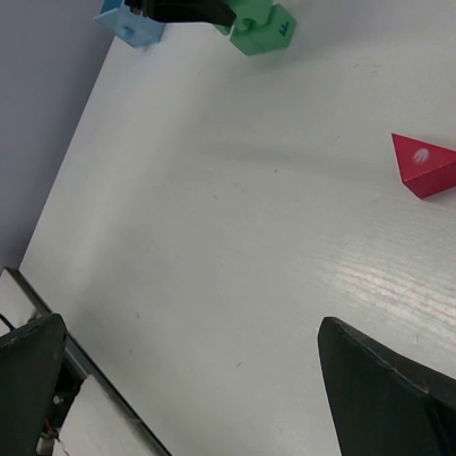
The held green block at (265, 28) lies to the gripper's right.
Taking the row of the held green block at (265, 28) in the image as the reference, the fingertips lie below it.
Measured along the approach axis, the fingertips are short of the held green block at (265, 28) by 37.7 cm.
